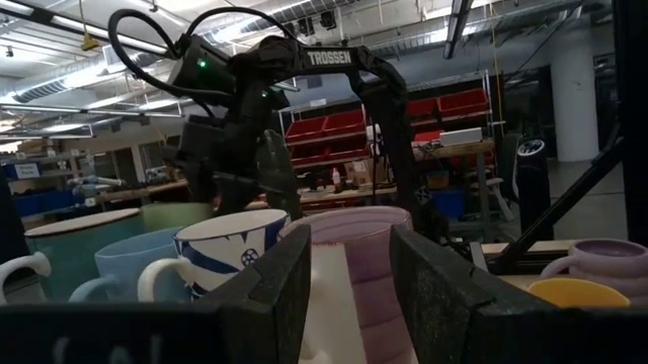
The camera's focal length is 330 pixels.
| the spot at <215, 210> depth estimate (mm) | 416 |
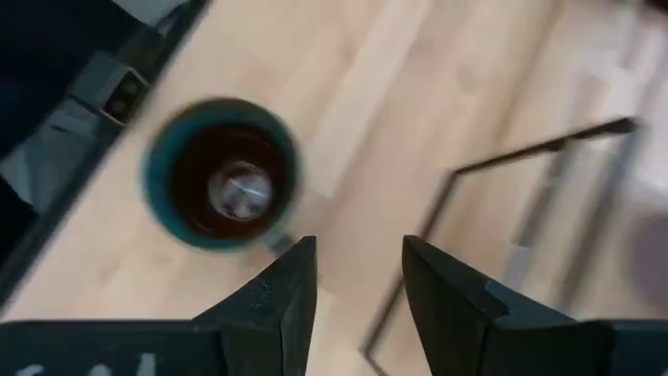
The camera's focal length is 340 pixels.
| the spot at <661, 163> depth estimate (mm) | 396 |
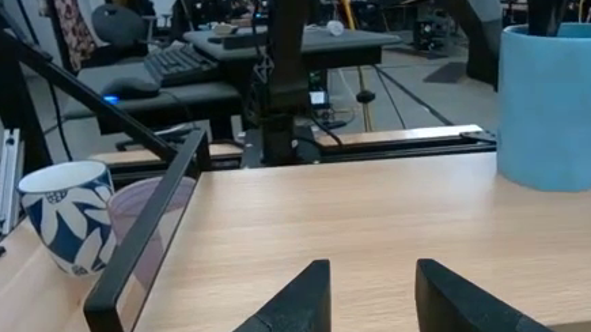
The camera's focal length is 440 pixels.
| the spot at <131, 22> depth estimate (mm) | 3372 |
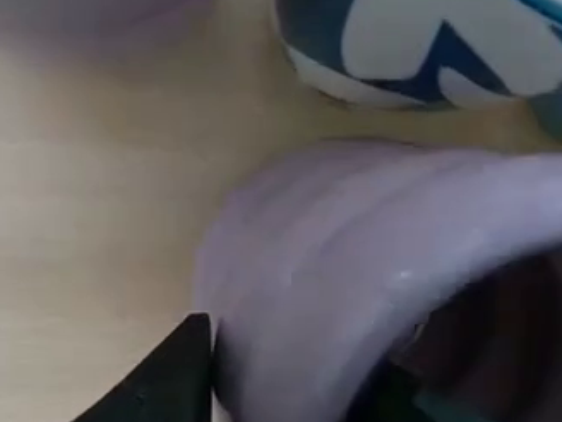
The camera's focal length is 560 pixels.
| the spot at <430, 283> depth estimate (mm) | 73 |
